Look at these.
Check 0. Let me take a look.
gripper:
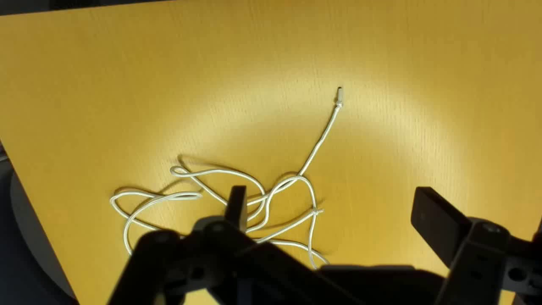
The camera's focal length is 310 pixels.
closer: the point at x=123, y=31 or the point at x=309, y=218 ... point at x=123, y=31
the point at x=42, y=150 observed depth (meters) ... 0.499
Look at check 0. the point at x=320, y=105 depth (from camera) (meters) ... 0.478
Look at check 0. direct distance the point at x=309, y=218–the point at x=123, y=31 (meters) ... 0.418
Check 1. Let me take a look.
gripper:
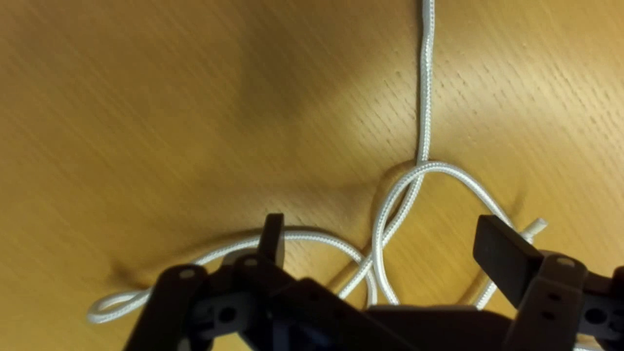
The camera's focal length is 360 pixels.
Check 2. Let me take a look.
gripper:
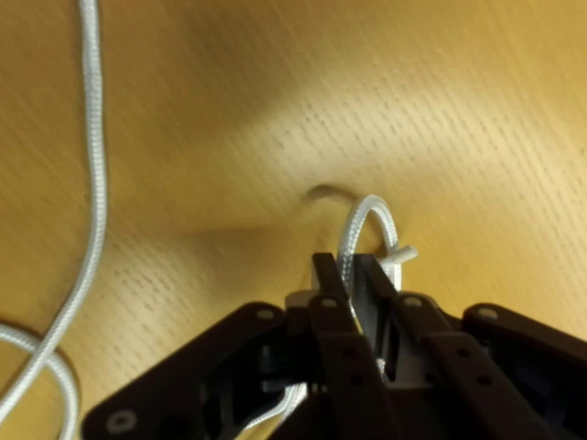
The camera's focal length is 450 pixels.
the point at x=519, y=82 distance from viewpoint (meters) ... 0.212
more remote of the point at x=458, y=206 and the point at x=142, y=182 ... point at x=458, y=206
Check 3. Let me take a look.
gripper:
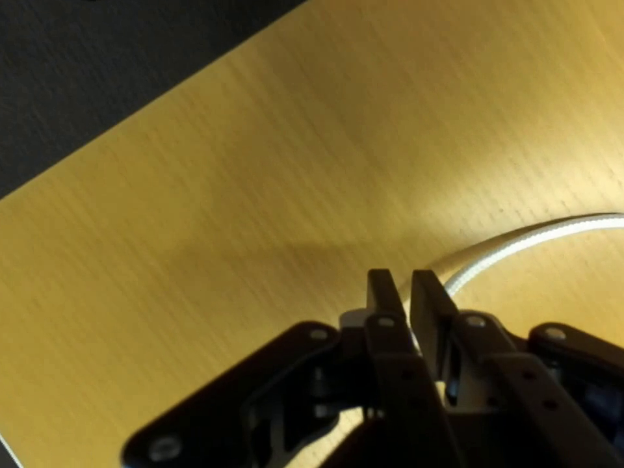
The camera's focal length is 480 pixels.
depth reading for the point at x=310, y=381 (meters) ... 0.113
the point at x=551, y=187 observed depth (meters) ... 0.202
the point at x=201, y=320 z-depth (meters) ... 0.225
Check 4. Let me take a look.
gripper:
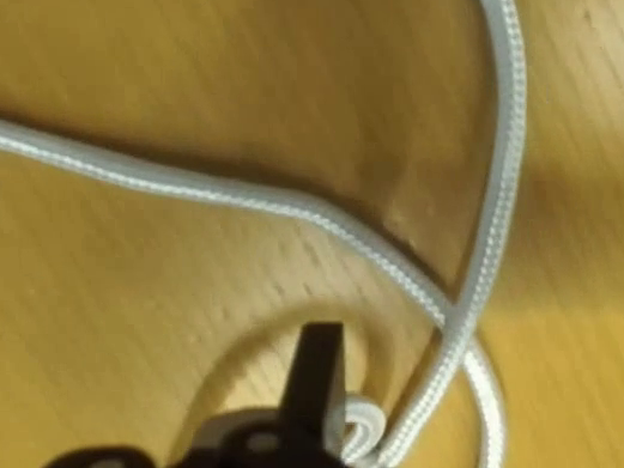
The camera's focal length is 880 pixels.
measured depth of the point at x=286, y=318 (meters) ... 0.205
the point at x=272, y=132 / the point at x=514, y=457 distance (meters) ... 0.097
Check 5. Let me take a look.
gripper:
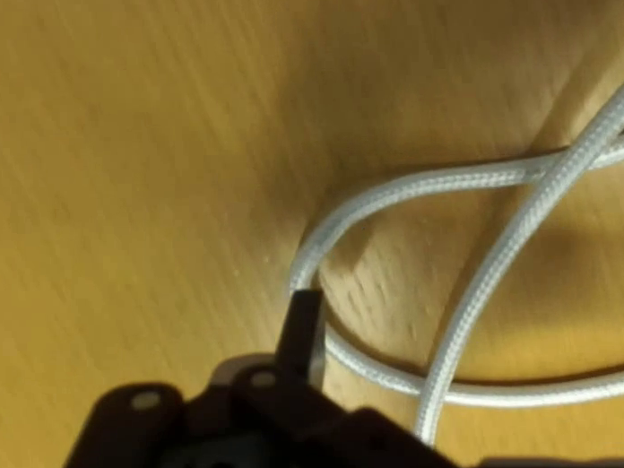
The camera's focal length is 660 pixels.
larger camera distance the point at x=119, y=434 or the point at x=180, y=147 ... point at x=180, y=147
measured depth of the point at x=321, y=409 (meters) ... 0.105
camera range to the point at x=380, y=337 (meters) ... 0.192
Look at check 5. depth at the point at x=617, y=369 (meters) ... 0.182
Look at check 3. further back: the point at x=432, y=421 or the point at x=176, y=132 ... point at x=176, y=132
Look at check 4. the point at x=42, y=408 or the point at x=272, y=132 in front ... point at x=272, y=132
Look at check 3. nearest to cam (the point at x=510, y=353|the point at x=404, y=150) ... point at x=510, y=353
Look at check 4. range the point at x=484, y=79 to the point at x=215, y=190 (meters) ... 0.063
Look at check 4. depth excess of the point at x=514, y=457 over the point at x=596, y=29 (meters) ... 0.035
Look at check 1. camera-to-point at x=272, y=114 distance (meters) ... 0.205
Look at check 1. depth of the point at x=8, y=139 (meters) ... 0.205
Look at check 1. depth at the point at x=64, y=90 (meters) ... 0.199
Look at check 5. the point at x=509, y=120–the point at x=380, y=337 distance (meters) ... 0.072
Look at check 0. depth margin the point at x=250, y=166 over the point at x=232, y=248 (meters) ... 0.417
